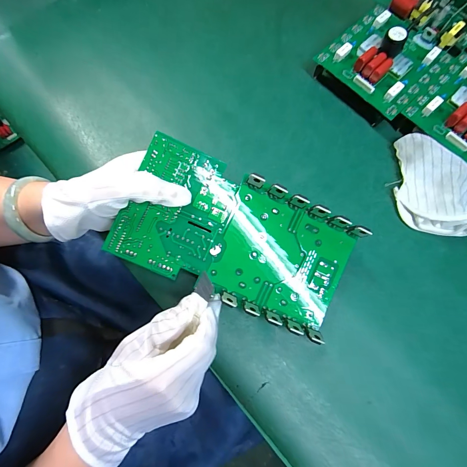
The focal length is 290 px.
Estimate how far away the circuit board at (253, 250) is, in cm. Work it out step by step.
Edges: (127, 204), (333, 294)
Real size ≈ 22.4 cm
Size in the image = √((333 − 127)² + (294 − 204)²) = 225 px
Depth = focal length × real size ÷ size in the image = 290 × 22.4 ÷ 225 = 28.9 cm
